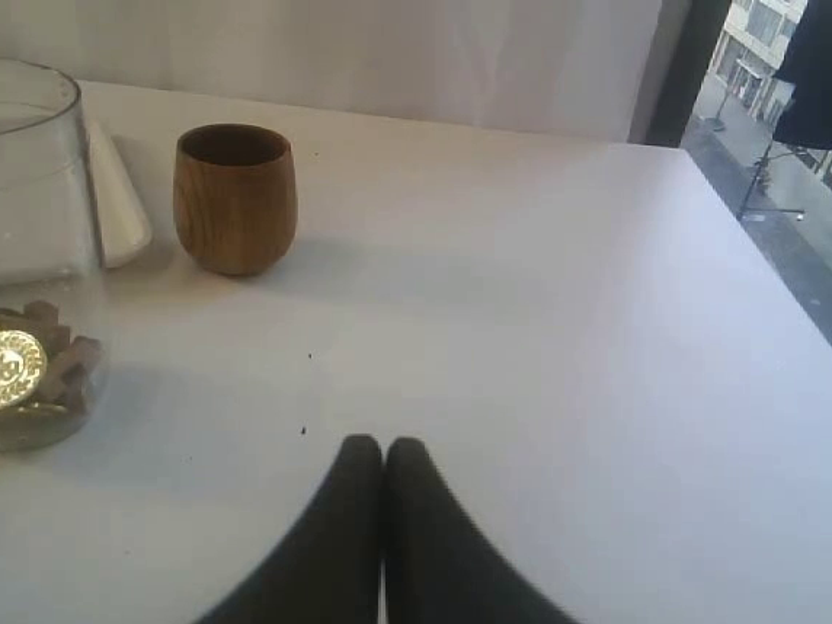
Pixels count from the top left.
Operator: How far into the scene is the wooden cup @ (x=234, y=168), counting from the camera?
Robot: 40.7 centimeters
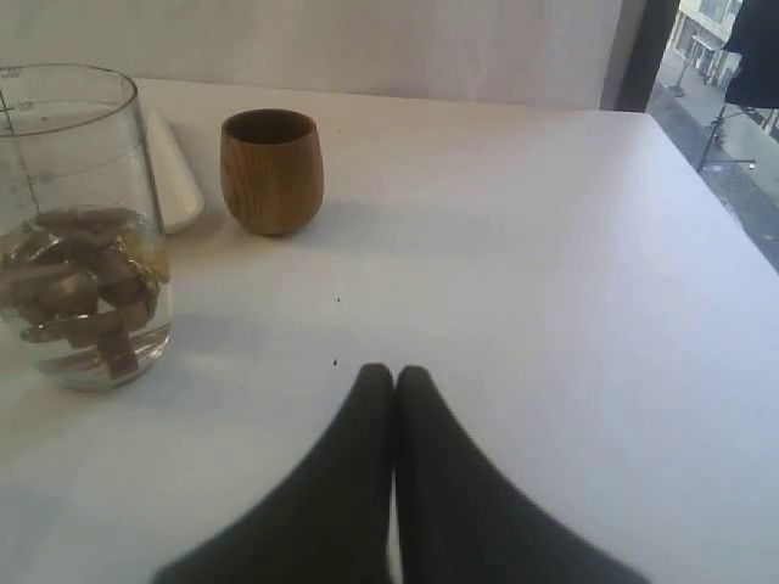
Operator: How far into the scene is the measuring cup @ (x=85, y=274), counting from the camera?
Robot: 28.3 centimeters
